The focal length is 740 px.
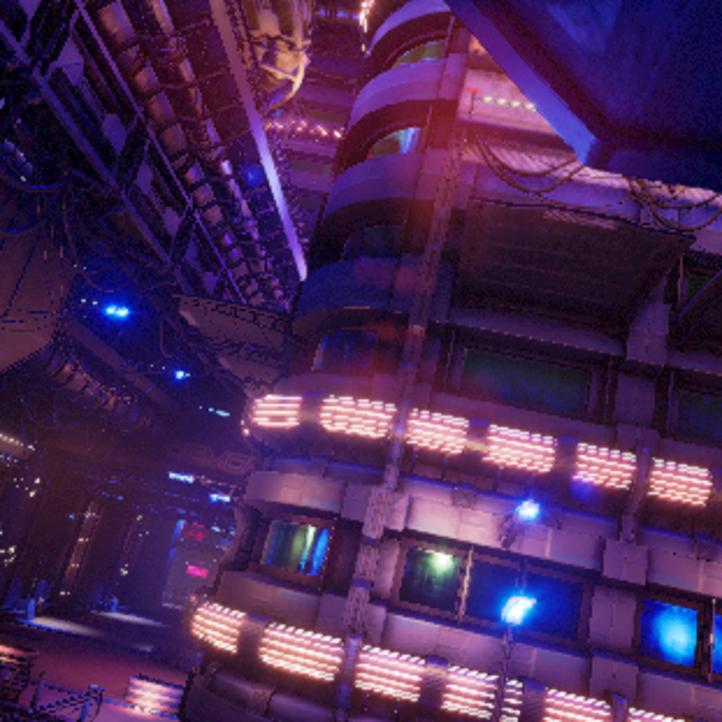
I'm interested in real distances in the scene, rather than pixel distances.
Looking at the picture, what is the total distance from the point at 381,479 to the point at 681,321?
24.4 ft

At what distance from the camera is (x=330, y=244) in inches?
843

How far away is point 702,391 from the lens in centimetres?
1682

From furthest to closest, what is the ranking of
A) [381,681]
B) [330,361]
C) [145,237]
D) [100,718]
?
[100,718]
[145,237]
[330,361]
[381,681]

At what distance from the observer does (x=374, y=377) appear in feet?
54.5

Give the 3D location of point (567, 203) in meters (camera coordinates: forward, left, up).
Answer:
(17.82, -5.12, 3.92)

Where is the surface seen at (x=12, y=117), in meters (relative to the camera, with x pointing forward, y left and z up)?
(16.34, 7.61, 5.40)

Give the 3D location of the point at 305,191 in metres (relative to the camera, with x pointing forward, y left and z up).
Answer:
(54.07, 3.98, 12.59)

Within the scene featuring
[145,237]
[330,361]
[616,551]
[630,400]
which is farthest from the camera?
[145,237]

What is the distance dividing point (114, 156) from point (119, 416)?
20.0 metres

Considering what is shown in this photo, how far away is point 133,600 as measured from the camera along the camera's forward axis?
6597 cm

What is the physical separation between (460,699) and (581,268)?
860 centimetres

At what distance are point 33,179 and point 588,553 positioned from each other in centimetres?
1535

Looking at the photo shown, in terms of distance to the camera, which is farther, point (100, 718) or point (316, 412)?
point (100, 718)

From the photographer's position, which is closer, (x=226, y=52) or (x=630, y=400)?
(x=630, y=400)

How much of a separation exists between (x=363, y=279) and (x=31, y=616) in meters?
36.6

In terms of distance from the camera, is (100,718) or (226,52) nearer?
(226,52)

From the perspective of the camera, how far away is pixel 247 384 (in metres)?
32.4

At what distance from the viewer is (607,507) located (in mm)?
15854

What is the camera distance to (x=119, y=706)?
27.8 m

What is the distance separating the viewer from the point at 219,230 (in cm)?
2918

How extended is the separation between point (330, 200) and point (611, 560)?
11571 mm

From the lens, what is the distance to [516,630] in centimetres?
1527
